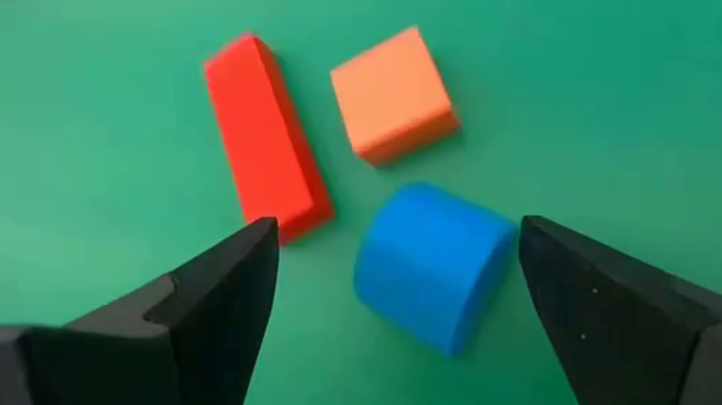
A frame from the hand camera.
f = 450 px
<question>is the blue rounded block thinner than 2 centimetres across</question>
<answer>Nope.</answer>
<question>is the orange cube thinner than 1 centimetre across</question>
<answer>Nope.</answer>
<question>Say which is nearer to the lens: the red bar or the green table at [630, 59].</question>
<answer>green table</answer>
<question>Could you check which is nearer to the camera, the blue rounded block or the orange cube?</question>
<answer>blue rounded block</answer>
